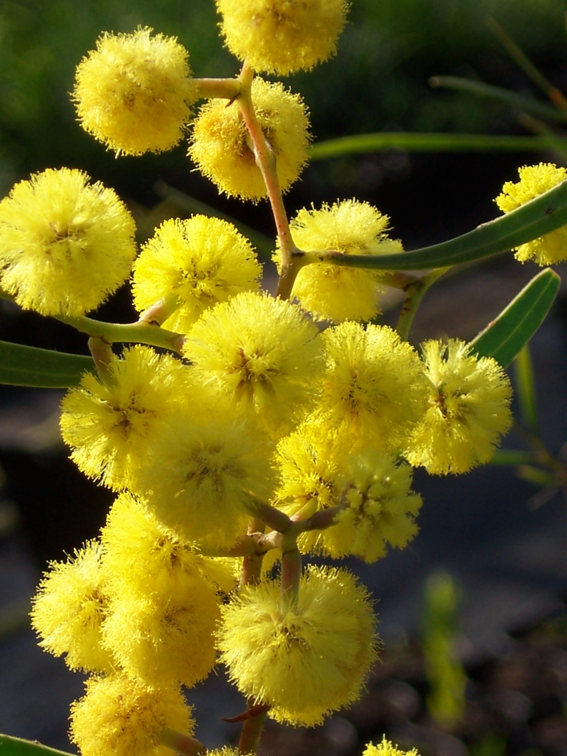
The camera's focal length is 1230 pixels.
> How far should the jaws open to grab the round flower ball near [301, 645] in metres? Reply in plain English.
It measures about 0.011 m.
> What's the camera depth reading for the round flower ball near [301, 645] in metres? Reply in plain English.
It's roughly 0.092 m from the lens.
